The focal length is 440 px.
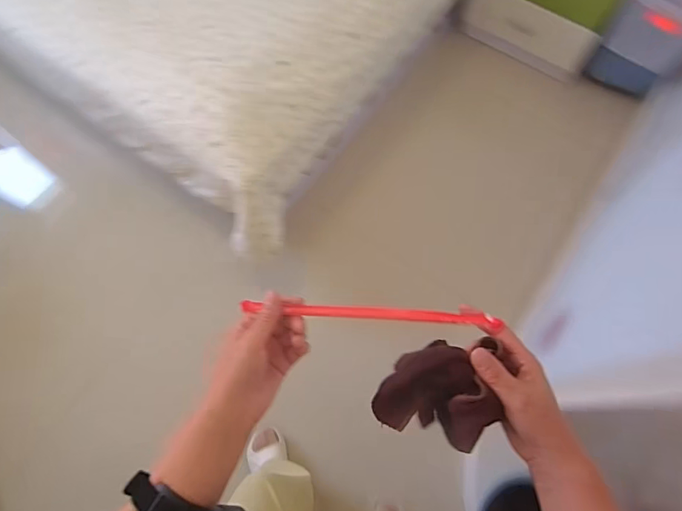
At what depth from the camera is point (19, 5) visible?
149.5cm

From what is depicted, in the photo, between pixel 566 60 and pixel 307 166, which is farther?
pixel 566 60

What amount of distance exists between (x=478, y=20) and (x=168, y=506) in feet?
6.588

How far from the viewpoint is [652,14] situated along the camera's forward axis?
1490mm

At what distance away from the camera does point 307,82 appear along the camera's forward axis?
1.217 metres

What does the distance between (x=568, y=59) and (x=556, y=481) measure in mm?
1820

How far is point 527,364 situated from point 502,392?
0.046 metres

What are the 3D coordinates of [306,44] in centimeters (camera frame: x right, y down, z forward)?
(-9.3, -57.4, 119.0)

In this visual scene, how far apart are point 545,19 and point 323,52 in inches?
40.98

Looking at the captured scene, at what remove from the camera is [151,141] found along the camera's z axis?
1340 mm

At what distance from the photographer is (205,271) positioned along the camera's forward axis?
7.083 ft

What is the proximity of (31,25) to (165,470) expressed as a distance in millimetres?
1752

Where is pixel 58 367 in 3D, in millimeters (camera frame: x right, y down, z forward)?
(-1298, 514, 2011)

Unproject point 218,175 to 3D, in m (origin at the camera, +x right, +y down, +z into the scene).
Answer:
(-0.325, -0.214, 1.167)

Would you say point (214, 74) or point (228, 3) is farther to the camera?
point (228, 3)

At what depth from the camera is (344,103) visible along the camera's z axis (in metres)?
1.346

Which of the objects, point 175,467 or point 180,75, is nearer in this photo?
point 175,467

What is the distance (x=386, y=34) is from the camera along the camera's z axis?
139.4 cm

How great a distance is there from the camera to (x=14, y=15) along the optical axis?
1.509m

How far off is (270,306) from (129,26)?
1.214 m

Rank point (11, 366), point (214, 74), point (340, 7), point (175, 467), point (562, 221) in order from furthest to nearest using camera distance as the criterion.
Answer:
point (11, 366)
point (562, 221)
point (340, 7)
point (214, 74)
point (175, 467)

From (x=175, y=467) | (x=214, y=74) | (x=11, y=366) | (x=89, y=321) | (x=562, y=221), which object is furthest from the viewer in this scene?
(x=89, y=321)

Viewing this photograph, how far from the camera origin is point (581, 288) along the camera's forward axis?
1204 mm
